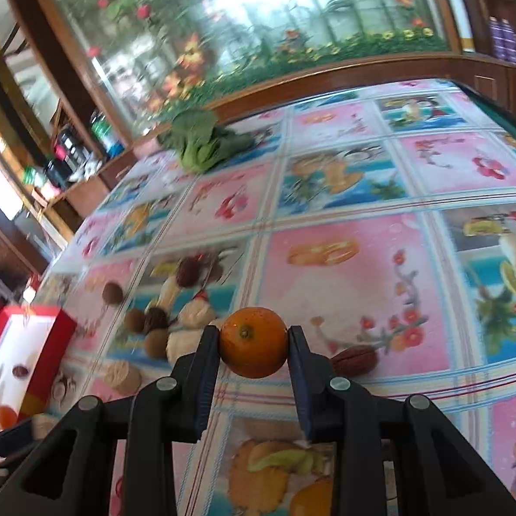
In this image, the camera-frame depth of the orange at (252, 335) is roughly 104 mm.
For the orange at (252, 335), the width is 28 mm.
